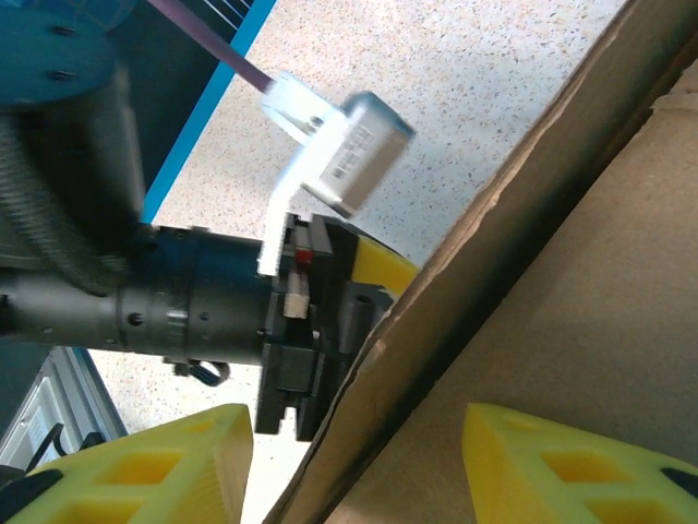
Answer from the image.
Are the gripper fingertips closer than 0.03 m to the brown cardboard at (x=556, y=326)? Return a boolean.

false

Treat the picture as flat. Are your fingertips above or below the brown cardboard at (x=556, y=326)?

below

